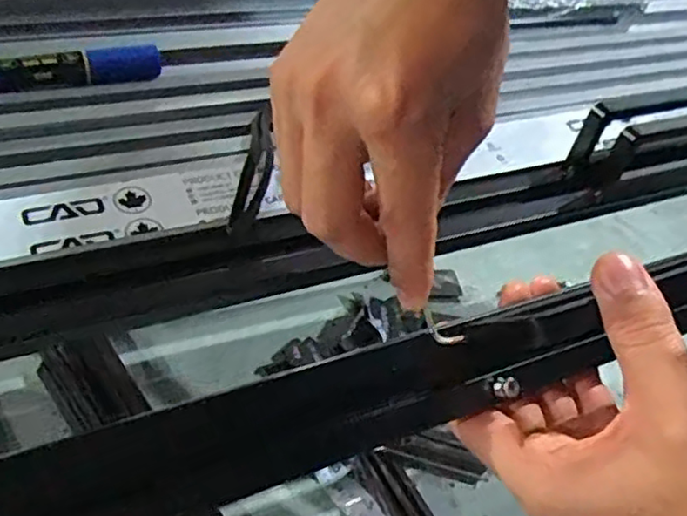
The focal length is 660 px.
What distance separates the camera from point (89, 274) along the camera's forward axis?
0.931 feet

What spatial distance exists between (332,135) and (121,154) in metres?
0.167

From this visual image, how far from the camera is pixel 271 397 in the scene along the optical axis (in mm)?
243

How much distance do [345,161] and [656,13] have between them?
1.610ft

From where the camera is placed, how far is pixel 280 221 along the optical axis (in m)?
0.329

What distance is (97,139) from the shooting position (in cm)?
35.2

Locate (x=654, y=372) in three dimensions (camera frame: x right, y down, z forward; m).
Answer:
(0.105, 0.039, 0.231)

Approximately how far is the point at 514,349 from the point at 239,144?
19.0 cm

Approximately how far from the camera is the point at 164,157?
0.356 metres

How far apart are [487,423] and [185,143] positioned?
0.719ft

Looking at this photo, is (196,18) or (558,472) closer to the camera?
(558,472)

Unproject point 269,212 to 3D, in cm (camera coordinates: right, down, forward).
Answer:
(-3.8, -2.3, 33.3)

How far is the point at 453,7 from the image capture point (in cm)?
22.7

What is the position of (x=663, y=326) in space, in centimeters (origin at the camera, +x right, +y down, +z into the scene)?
(11.1, 2.4, 23.8)

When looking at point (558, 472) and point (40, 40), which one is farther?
point (40, 40)

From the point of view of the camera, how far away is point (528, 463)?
0.854ft

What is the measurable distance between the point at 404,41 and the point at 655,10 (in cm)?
49.8

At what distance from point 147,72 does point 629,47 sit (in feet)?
1.392

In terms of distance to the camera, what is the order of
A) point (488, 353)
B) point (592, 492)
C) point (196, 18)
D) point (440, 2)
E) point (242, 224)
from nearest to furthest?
point (440, 2)
point (592, 492)
point (488, 353)
point (242, 224)
point (196, 18)

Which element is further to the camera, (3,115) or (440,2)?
(3,115)

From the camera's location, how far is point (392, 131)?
217mm

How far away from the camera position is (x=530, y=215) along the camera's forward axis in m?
0.380

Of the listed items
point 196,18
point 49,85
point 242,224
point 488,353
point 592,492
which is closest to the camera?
point 592,492
